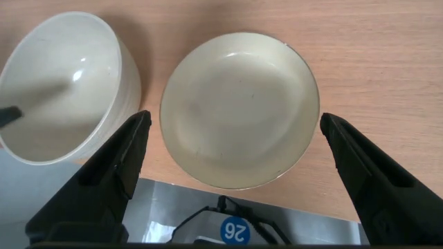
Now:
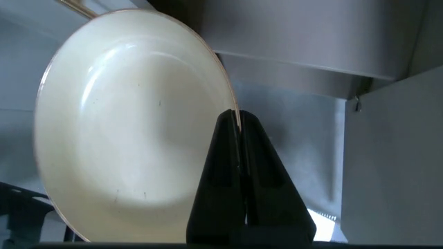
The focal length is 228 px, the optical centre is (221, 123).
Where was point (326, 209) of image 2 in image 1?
out of view
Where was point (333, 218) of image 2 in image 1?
out of view
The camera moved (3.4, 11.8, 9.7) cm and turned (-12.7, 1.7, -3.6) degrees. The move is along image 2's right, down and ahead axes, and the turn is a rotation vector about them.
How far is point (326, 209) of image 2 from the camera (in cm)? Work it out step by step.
Match in image 1: out of view, so can't triangulate
Estimated depth ≈ 80.6 cm
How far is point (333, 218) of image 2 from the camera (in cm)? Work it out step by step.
Match in image 1: out of view, so can't triangulate
Estimated depth ≈ 80.3 cm
